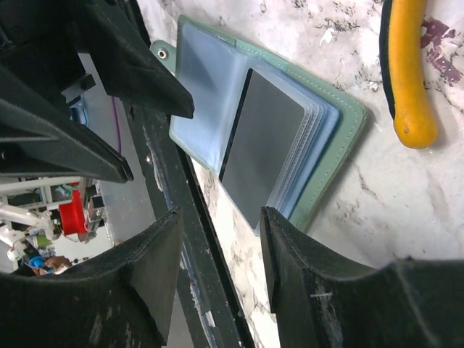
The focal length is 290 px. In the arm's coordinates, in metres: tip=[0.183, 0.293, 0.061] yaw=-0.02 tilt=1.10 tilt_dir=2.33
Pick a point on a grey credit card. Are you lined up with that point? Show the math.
Grey credit card: at (270, 116)
Where the gripper would land if it went straight down: (268, 202)
Offset right in the picture: about 0.003 m
Offset up in the picture: about 0.049 m
Picture right, in the arm's axes = (cos(yaw), sin(yaw)) = (cos(-0.02), sin(-0.02)) = (1.000, -0.020)
Picture up, in the arm's axes = (-sin(yaw), cos(yaw)) = (0.020, 1.000)
Move = offset right * picture right + offset up * picture up = 0.003 * (1.000, -0.020) + 0.049 * (0.020, 1.000) = (0.004, 0.049) m
Goal = tip + move = (0.183, 0.293) + (0.004, 0.049) = (0.187, 0.342) m
Length of the move = sqrt(0.004^2 + 0.049^2) = 0.049 m
Lined up (within 0.02 m)? 0.049 >= 0.02, so no
